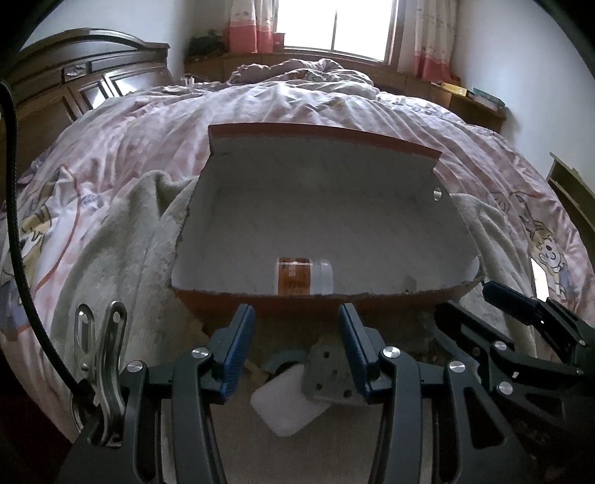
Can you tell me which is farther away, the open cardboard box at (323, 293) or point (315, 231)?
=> point (315, 231)
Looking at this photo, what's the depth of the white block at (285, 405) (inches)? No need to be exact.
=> roughly 5 inches
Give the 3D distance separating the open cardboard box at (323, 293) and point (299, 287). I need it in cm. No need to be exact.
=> roughly 2 centimetres
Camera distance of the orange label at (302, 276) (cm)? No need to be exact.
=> roughly 17 centimetres
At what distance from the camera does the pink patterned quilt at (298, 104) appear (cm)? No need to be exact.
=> roughly 43 centimetres
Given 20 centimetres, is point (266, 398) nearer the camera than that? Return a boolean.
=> true
